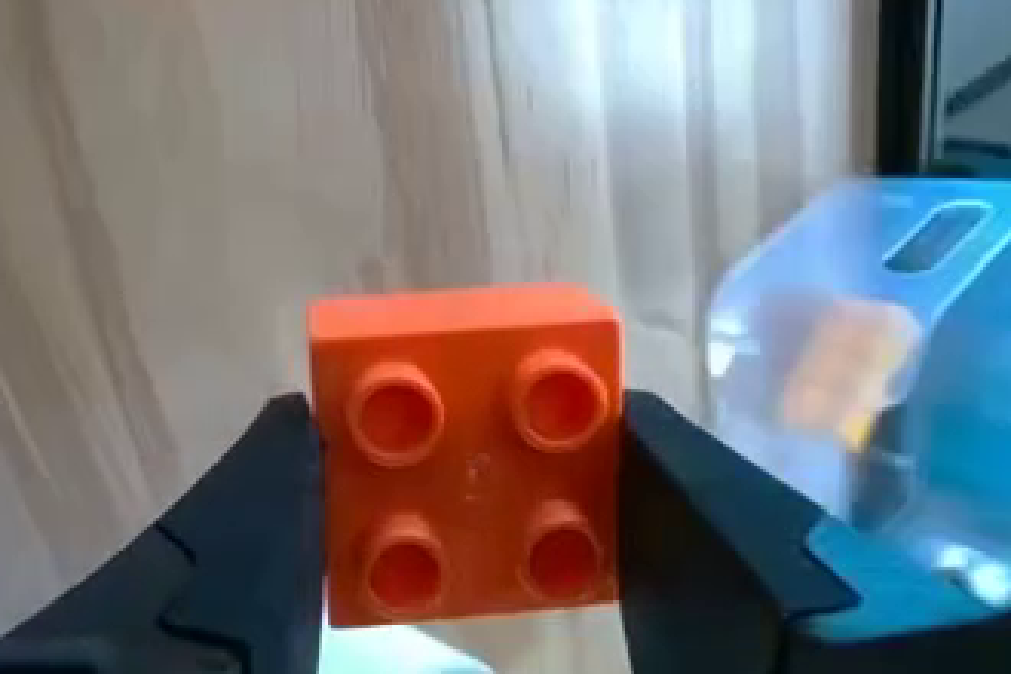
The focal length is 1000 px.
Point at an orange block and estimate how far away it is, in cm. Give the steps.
Position in the image: (470, 375)
Opposite edges: (461, 292), (483, 610)
Size in the image = √((483 - 461)² + (610 - 292)²) = 319 px
Actual size ≈ 3.2 cm
Depth = focal length × actual size / size in the image = 1000 × 3.2 / 319 = 10.0 cm
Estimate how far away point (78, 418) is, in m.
0.22
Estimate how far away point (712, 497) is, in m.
0.08
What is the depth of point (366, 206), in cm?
26.3
